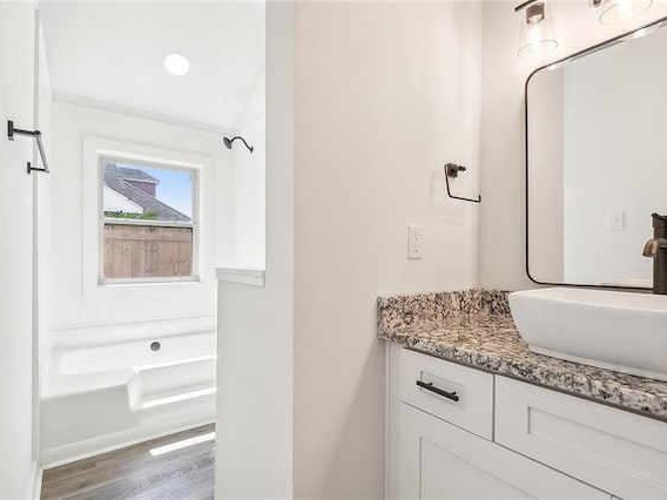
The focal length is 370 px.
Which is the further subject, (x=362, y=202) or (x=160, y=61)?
(x=160, y=61)

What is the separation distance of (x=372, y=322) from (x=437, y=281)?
0.33 m

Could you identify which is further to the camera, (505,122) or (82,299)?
(82,299)

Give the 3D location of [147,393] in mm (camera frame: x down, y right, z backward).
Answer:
(941, -1215, -2444)

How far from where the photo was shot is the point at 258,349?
1.19 metres

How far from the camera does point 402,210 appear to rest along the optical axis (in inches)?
47.7

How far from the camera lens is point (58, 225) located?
2.73 m

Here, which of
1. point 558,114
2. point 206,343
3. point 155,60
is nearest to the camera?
point 558,114

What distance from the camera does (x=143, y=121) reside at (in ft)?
10.0

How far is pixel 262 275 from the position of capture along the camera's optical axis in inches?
45.2

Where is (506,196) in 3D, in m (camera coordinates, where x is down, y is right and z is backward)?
(-0.21, 0.68, -1.44)

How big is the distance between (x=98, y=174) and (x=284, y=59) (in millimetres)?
2568

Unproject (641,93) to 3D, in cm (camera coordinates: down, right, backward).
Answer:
(-47, 93, -110)

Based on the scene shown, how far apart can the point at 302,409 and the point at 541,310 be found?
0.65 m

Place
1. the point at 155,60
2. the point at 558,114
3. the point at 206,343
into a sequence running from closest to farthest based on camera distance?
1. the point at 558,114
2. the point at 155,60
3. the point at 206,343

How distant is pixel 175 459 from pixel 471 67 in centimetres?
252

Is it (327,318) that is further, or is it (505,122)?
(505,122)

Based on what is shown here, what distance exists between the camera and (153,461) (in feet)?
6.99

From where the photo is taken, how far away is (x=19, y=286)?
1308 millimetres

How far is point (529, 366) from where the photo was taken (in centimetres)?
80

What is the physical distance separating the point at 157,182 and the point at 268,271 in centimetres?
266

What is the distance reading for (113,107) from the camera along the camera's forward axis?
2900 mm

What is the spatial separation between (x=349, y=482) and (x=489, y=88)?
152cm
